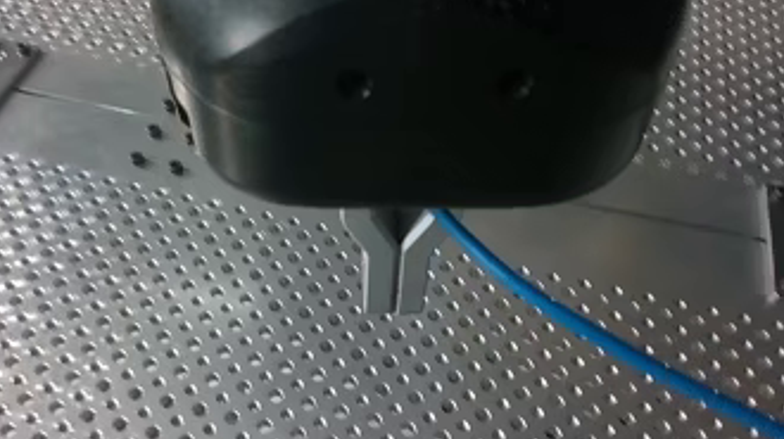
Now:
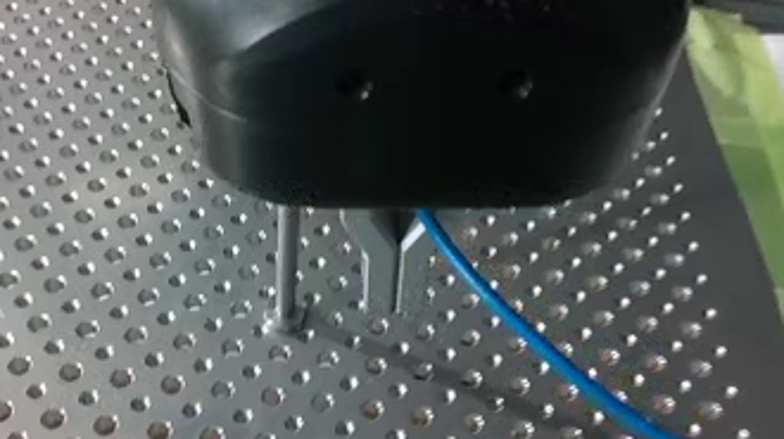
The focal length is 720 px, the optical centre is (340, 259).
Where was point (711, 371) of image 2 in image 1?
out of view
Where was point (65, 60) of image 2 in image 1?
[332, 309]
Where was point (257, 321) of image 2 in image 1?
out of view
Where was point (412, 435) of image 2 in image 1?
out of view
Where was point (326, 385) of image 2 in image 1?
out of view
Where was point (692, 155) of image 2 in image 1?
out of view
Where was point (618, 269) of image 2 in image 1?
out of view
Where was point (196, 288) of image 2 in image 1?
out of view
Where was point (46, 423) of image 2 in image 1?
out of view
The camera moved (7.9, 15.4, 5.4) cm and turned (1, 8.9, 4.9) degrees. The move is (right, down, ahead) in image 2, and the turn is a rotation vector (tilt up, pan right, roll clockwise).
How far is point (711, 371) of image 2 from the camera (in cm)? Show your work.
Match in image 1: out of view, so can't triangulate
Depth ≈ 31.3 cm
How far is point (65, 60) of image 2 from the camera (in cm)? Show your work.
Match in image 1: (332, 309)
Lens distortion: small
Corrected for the turn = (332, 309) rotated by (-1, -8.9, -4.9) degrees = (224, 328)
Parallax in y = 328 - 60 = 268 px
Pixels from centre = 328 - 259 = 69 px
Depth = (focal length · move down - pixels from centre · move ahead) / parallax = (720 · 15.4 - 69 · 5.4) / 268 = (11088 - 372.6) / 268 = 10715.4 / 268 = 40.0 cm
